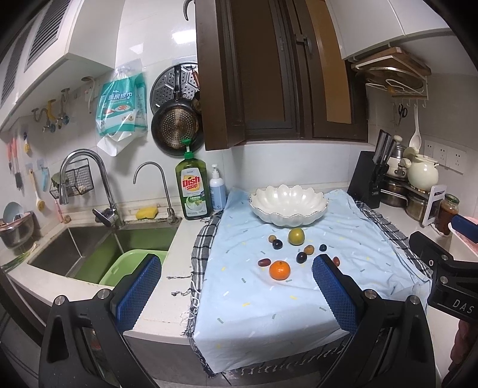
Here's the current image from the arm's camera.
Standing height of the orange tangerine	3cm.
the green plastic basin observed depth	66cm.
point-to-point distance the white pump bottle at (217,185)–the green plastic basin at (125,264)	52cm.
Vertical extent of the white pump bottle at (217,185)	15cm.
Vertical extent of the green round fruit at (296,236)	4cm.
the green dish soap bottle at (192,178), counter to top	21cm.
